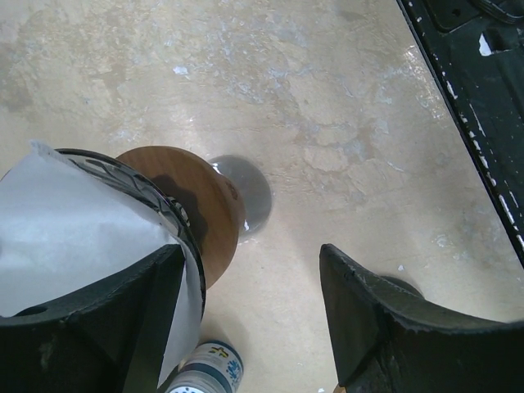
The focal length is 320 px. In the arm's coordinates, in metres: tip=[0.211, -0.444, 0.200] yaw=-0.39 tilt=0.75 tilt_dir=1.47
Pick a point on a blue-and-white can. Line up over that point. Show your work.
Blue-and-white can: at (214, 368)
Where the gripper would land: (301, 203)
Error right in the picture: about -0.081 m
Error up in the picture: about -0.169 m
Picture right, in the arm's axes = (cos(yaw), sin(yaw)) = (cos(-0.39), sin(-0.39)) = (0.925, -0.380)
Picture up, in the arm's axes = (-sin(yaw), cos(yaw)) = (0.380, 0.925)
Move = error right * picture right + error up * picture up = -0.081 * (0.925, -0.380) + (-0.169) * (0.380, 0.925) = (-0.139, -0.126) m
Target = tip + move = (0.211, -0.444) + (-0.139, -0.126) = (0.072, -0.570) m
Length of the move = sqrt((-0.139)^2 + (-0.126)^2) = 0.188 m
Lined up before moving (within 0.02 m)? 0.188 >= 0.02, so no
